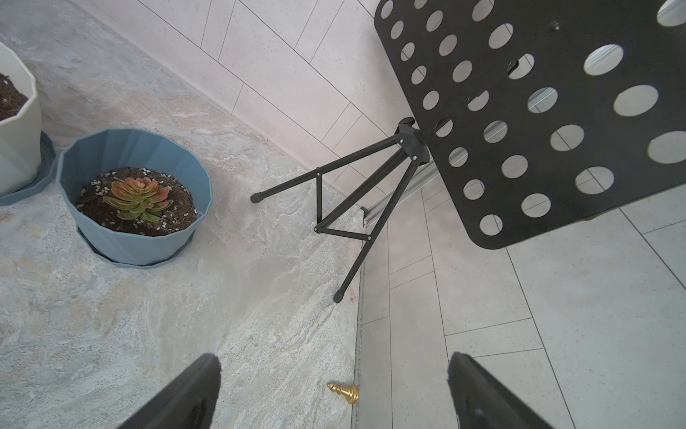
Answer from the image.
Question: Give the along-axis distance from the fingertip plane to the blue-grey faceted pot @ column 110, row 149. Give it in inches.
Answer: approx. 9.2 inches

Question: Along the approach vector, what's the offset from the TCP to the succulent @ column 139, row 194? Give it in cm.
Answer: approx. 21.4 centimeters

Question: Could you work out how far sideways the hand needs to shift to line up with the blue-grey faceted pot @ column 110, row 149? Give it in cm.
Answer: left: 27.0 centimeters

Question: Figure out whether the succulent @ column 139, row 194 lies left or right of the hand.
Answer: left

